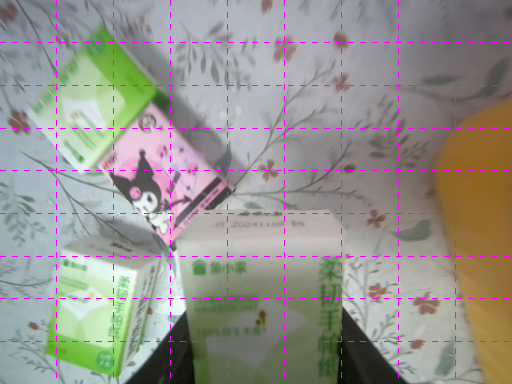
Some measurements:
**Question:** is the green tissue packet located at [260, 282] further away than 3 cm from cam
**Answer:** yes

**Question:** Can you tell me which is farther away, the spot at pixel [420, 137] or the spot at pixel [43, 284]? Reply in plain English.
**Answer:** I'd go with the spot at pixel [43, 284].

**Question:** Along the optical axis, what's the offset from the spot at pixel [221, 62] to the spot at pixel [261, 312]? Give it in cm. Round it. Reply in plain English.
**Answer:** Close to -9 cm.

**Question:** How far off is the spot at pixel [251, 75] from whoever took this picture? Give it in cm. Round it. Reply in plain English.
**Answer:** Estimated at 15 cm.

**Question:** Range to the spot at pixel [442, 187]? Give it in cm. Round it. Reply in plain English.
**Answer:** It's roughly 14 cm from the lens.

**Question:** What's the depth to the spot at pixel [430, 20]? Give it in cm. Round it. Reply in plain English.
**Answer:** Somewhere near 14 cm.

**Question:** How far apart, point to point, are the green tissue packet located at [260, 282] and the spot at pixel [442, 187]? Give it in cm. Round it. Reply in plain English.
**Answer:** About 14 cm.

